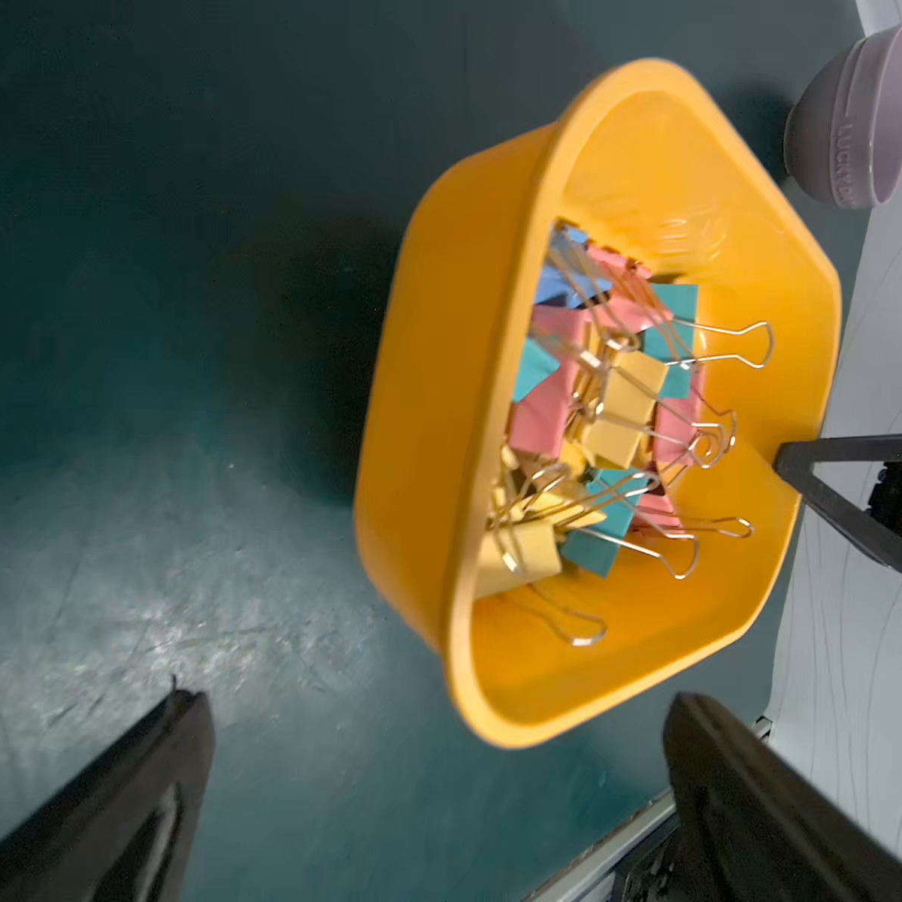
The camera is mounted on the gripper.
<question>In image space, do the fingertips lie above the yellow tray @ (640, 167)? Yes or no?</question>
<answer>No</answer>
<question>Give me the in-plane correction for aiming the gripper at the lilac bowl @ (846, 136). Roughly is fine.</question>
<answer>Right 279 millimeters and up 104 millimeters</answer>
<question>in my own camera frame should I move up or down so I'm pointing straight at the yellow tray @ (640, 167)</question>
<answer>Up</answer>
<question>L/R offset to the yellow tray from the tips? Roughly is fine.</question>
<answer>Right 61 millimeters</answer>
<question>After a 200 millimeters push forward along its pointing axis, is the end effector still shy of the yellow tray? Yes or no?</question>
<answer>No</answer>
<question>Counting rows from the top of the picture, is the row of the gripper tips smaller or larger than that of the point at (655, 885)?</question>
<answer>Smaller</answer>
